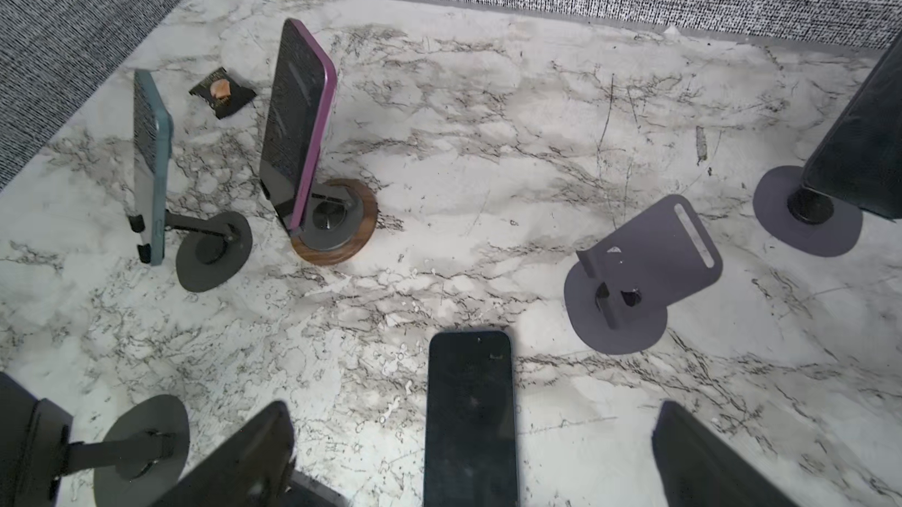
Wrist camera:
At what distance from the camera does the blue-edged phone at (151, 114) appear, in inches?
10.3
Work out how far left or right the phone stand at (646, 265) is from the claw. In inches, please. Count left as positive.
-4.5
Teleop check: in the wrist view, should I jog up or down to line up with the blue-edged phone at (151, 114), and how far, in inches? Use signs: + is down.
-1.2
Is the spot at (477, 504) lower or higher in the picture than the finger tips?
lower
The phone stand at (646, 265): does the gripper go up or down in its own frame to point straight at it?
down
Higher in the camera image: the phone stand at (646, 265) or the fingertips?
the phone stand at (646, 265)
